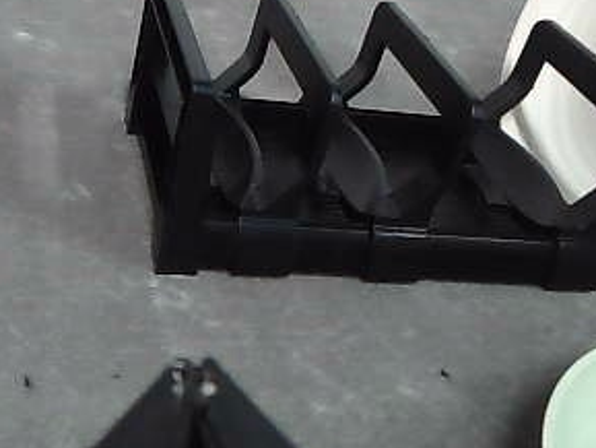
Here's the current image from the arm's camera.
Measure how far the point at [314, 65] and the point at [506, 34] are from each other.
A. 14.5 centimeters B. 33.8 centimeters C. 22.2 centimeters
B
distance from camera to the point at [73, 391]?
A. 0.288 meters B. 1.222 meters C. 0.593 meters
A
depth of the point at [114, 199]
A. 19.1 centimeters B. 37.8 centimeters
B
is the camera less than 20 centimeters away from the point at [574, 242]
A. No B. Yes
A
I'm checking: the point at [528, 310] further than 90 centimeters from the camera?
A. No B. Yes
A
